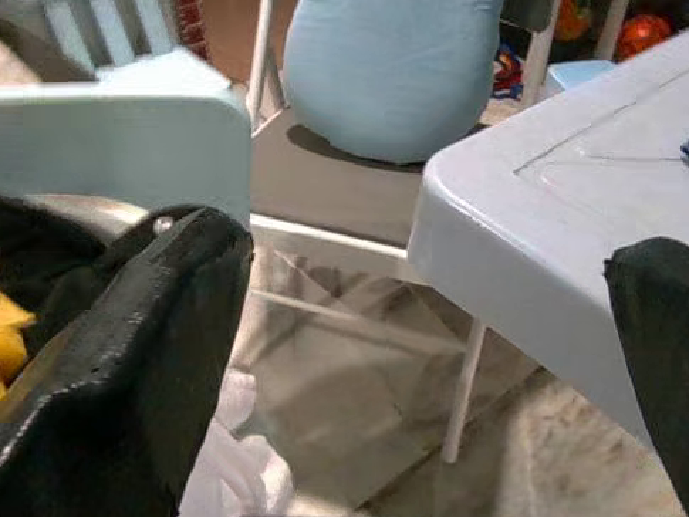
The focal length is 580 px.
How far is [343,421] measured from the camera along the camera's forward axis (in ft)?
3.200

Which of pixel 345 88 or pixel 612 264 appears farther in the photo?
pixel 345 88

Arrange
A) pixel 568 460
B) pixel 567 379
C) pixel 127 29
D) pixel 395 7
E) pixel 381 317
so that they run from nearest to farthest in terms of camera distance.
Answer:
pixel 567 379, pixel 395 7, pixel 568 460, pixel 381 317, pixel 127 29

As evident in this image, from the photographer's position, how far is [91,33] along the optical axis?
125.4cm

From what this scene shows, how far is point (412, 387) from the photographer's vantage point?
1.020 m

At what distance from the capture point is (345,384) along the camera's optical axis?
102.9cm

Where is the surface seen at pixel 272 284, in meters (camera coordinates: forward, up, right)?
(1.209, -0.055, -0.147)

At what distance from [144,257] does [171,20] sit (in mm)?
1429

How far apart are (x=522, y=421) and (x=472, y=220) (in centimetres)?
85.7

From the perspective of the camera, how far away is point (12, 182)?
50.5cm

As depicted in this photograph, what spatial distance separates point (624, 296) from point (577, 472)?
3.029 feet

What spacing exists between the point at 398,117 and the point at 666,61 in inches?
19.52

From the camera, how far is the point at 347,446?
941mm

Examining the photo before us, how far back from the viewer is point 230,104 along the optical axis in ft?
1.590

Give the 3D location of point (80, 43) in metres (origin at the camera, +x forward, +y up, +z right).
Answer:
(1.247, 0.456, -0.558)

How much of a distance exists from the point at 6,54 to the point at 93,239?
76.3cm

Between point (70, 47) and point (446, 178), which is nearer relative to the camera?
point (446, 178)

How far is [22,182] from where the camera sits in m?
0.506

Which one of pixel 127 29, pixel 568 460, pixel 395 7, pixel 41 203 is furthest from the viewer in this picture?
pixel 127 29

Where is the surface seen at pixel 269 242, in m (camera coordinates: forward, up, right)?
(0.739, 0.020, -0.094)

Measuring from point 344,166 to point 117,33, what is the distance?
76.5 centimetres

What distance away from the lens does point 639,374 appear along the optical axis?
9.1 cm

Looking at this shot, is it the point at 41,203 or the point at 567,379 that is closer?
the point at 567,379
